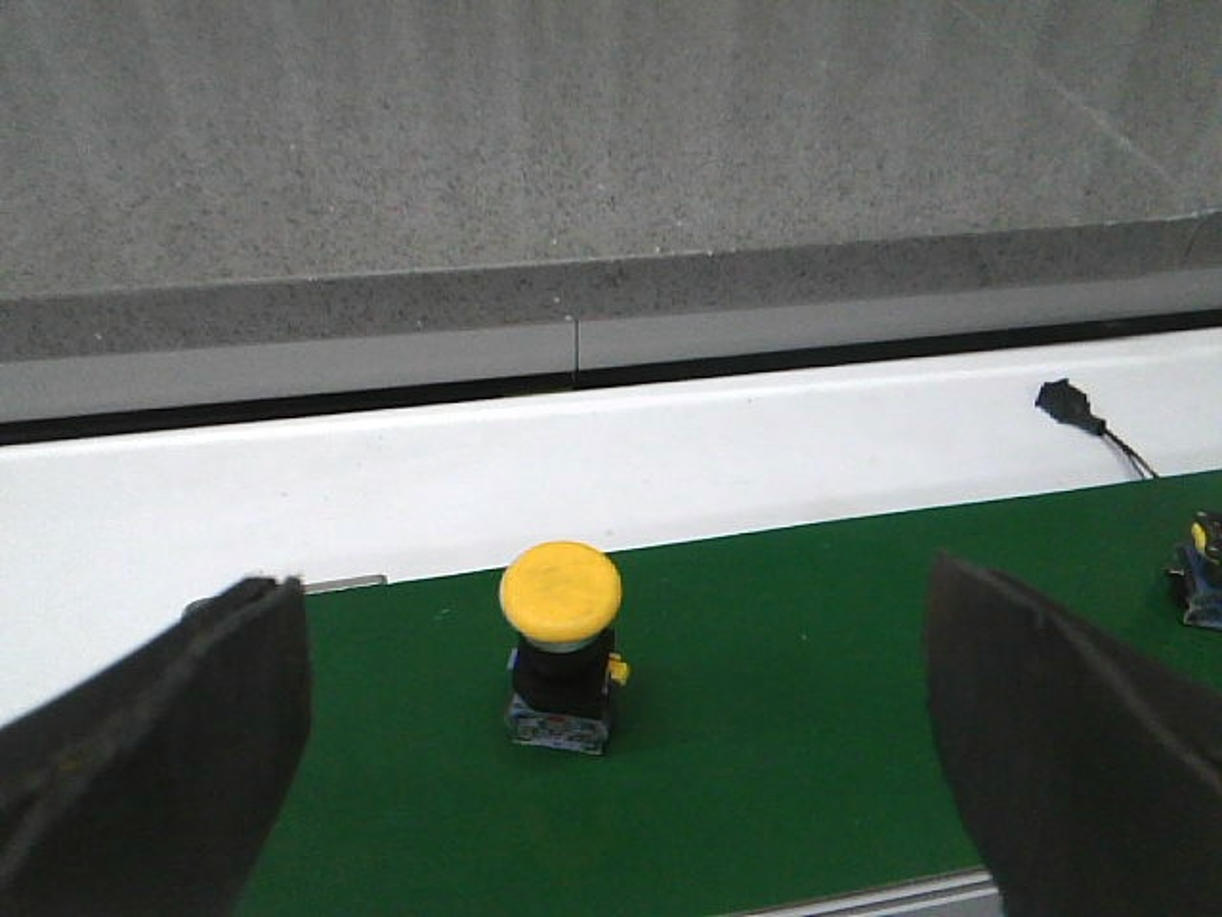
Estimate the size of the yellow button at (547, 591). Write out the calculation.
True span ≈ 3.7 cm
Edges: (501, 591), (621, 591)
Apparent span = 621 − 501 = 120 px
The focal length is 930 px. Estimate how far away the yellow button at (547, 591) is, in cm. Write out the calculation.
Distance = focal length × true span / apparent span = 930 × 3.7 / 120 = 28.7 cm
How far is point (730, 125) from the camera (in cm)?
64.1
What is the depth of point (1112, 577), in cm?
38.7
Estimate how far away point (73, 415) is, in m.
0.548
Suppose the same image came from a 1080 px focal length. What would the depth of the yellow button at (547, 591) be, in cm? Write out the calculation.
Distance = focal length × true span / apparent span = 1080 × 3.7 / 120 = 33.3 cm
